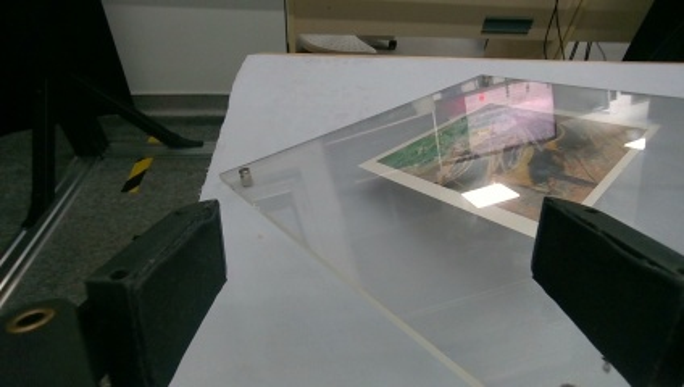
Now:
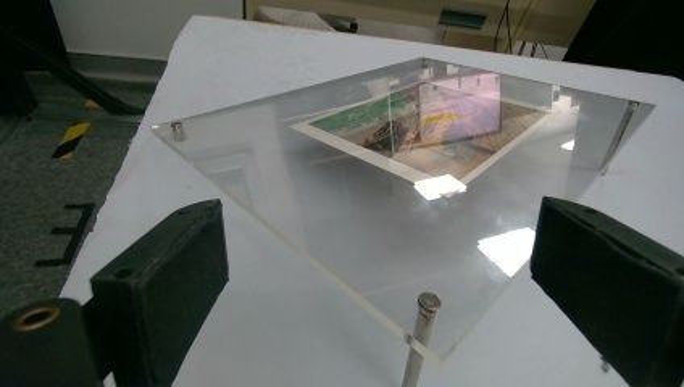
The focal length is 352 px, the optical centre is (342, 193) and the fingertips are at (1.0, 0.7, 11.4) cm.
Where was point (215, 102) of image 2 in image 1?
[277, 142]
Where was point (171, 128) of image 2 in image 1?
[239, 174]
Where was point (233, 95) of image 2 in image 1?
[293, 133]
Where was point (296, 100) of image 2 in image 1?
[358, 134]
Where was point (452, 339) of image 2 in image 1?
out of view
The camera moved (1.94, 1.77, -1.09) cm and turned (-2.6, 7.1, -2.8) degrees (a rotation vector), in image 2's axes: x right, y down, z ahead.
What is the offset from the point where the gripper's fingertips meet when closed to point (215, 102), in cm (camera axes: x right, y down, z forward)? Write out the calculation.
Same point in image 1: (277, 142)
Lens distortion: small
With the camera's turn undone = (277, 142) rotated by (2.6, -7.1, 2.8) degrees = (233, 119)
Shift in x = 233 - 215 = 18 px
Pixels from centre = 233 - 342 = -109 px
Depth = (focal length * move right - pixels from centre * move ahead) / shift = (352 * 1.94 - (-109) * (-1.09)) / 18 = (682.88 - 118.81) / 18 = 564.07 / 18 = 31.3 cm
Right of the camera: about -11.4 cm
Down from the camera: about -8.2 cm
Offset = (right, down, depth) - fingertips = (-11.4, -8.2, 31.3) - (1.0, 0.7, 11.4) = (-12.4, -8.9, 19.9) cm
Between the fingers? no
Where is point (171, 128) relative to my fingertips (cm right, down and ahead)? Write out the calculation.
Same point in image 1: (239, 174)
Lens distortion: small
With the camera's turn undone = (239, 174) rotated by (2.6, -7.1, 2.8) degrees = (191, 150)
Shift in y = 150 - 128 = 22 px
Pixels from centre = 150 - 193 = -43 px
Depth = (focal length * move down - pixels from centre * move ahead) / shift = (352 * 1.77 - (-43) * (-1.09)) / 22 = (623.04 - 46.87) / 22 = 576.17 / 22 = 26.2 cm
Right of the camera = (x - centre x) * depth / focal length = (171 - 342) * 26.2 / 352 = -12.7 cm
Down from the camera = (y - centre y) * depth / focal length = (128 - 193) * 26.2 / 352 = -4.8 cm
Offset = (right, down, depth) - fingertips = (-12.7, -4.8, 26.2) - (1.0, 0.7, 11.4) = (-13.7, -5.5, 14.8) cm
Between the fingers? no
